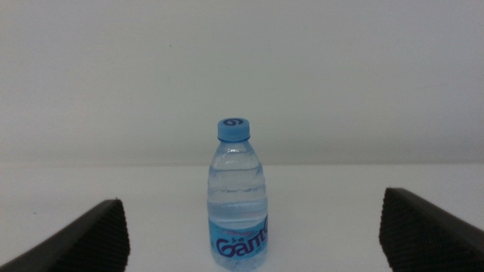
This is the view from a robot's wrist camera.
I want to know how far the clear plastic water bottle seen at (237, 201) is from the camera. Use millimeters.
335 millimetres
